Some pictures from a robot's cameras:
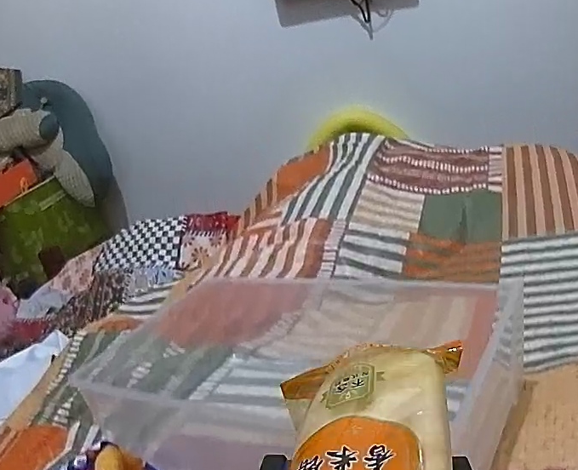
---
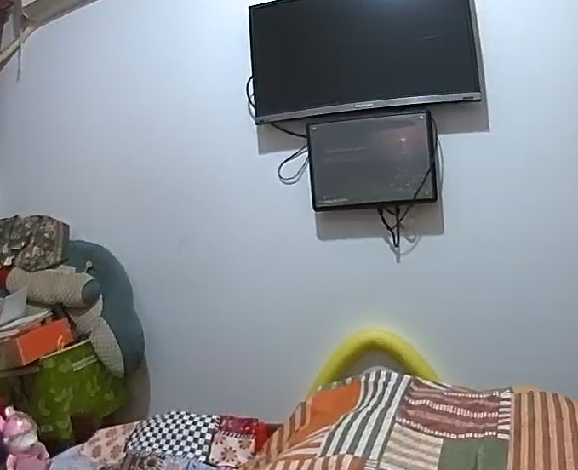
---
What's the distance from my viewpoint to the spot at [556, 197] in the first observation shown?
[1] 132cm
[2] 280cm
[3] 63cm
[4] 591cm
[3] 63cm
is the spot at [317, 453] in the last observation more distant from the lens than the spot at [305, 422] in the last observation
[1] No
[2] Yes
[1] No
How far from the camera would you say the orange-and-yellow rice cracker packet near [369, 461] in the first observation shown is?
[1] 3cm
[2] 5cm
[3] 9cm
[3] 9cm
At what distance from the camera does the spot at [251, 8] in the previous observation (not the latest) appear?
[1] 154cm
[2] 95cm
[1] 154cm
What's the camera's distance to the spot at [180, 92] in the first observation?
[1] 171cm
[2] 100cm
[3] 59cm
[1] 171cm
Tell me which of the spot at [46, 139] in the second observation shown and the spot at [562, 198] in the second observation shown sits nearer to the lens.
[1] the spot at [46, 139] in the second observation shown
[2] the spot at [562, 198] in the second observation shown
[2] the spot at [562, 198] in the second observation shown
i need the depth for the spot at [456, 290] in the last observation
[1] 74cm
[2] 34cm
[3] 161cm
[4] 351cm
[3] 161cm
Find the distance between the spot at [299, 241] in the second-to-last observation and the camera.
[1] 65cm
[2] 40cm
[1] 65cm
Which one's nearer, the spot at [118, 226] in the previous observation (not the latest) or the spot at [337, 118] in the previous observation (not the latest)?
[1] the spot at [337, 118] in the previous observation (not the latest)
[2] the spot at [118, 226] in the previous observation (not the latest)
[1] the spot at [337, 118] in the previous observation (not the latest)
